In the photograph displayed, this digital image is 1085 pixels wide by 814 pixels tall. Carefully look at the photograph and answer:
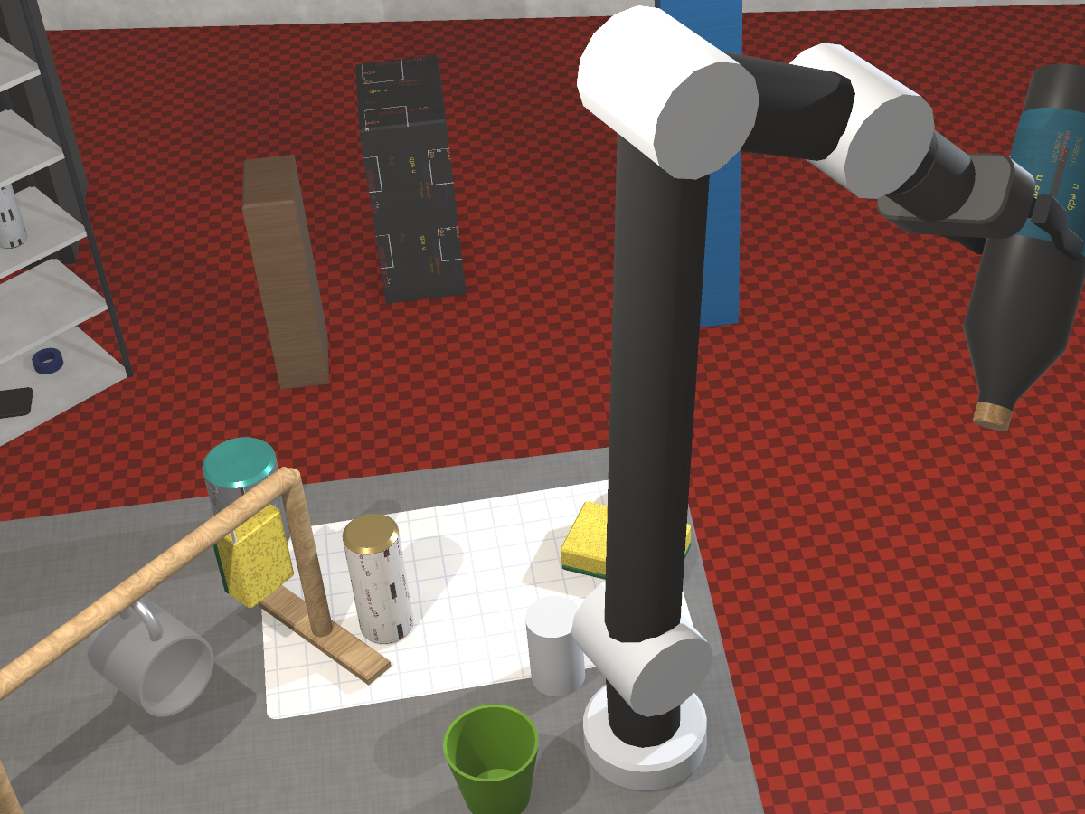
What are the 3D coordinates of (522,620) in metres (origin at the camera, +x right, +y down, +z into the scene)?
(-0.020, 0.210, 1.749)

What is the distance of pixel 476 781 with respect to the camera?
1.518m

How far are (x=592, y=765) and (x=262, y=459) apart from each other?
45.9 cm

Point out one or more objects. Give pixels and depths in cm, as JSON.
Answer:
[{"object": "mug", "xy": [137, 648], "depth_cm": 152.6}, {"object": "sponge", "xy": [255, 558], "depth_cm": 161.5}]

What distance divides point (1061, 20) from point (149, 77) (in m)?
2.101

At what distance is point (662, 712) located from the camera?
5.017 ft

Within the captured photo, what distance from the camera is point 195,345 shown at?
338.1 cm

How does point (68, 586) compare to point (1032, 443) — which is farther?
point (1032, 443)

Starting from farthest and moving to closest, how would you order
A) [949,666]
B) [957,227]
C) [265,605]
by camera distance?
[949,666]
[265,605]
[957,227]

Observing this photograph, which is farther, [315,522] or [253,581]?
[315,522]

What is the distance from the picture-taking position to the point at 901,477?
117.77 inches

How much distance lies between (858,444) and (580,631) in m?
1.609

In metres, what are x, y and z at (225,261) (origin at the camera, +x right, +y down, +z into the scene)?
(-0.635, -0.291, 3.575)

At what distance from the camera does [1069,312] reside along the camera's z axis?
149.7 cm

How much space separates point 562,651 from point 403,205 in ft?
5.839

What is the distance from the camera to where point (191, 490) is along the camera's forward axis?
308.0 cm

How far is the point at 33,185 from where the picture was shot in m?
3.217

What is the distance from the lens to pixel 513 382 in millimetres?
3240
